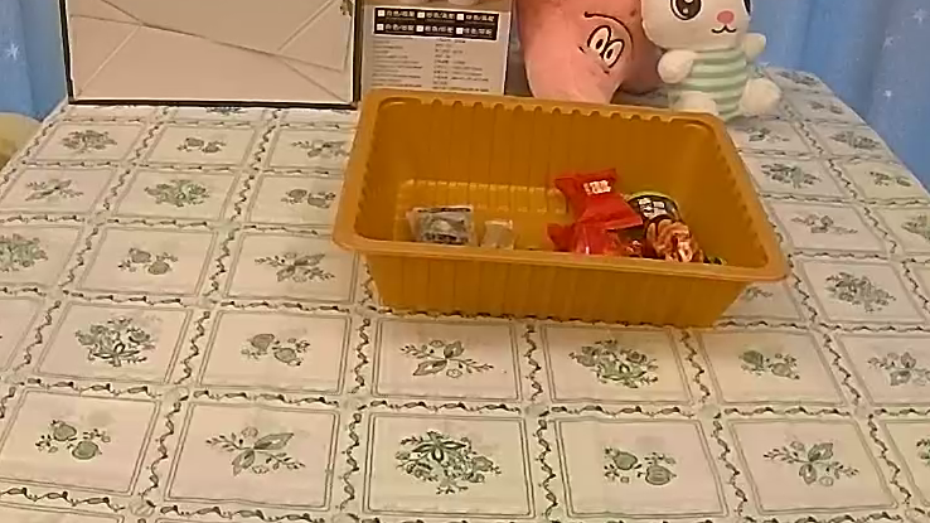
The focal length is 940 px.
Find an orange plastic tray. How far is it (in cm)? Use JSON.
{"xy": [397, 262], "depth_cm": 55.9}
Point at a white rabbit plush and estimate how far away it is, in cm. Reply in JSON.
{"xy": [706, 23], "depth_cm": 80.5}
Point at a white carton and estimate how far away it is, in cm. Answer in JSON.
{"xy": [208, 42], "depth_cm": 78.6}
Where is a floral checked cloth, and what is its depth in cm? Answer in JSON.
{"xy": [473, 451], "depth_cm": 49.9}
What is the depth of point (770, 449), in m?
0.517
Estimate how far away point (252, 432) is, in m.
0.493
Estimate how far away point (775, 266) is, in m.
0.561
